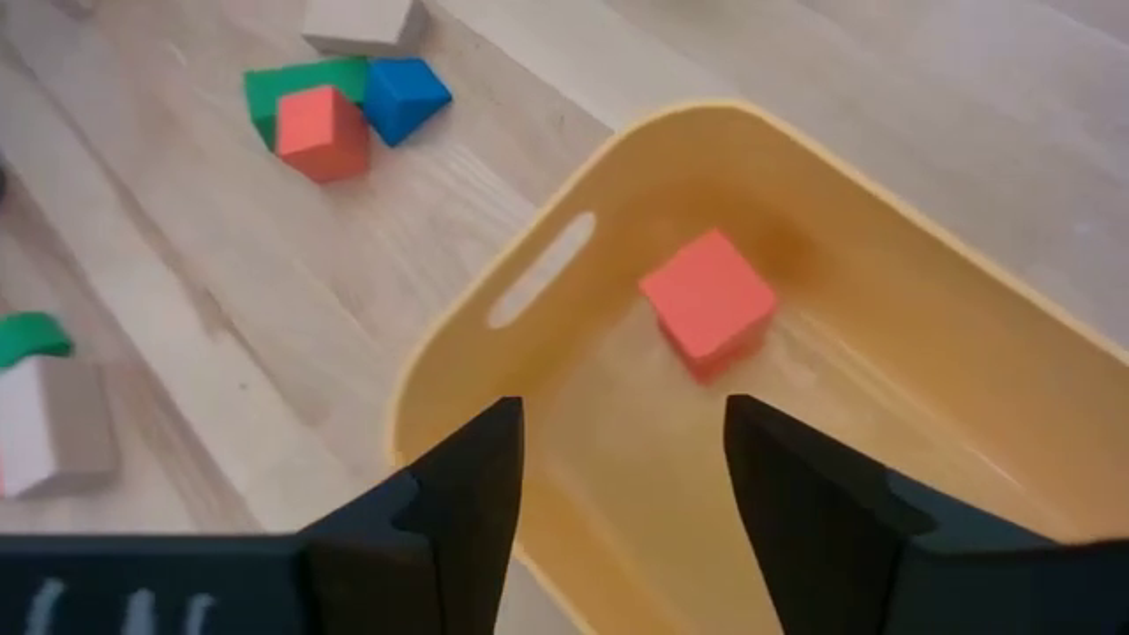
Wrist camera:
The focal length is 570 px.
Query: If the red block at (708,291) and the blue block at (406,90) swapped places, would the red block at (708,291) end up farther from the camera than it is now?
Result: yes
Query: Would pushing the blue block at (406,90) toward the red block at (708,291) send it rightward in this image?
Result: yes
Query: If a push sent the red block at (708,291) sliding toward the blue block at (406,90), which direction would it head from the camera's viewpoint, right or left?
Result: left
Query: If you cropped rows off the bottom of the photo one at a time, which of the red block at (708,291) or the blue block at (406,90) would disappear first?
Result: the red block
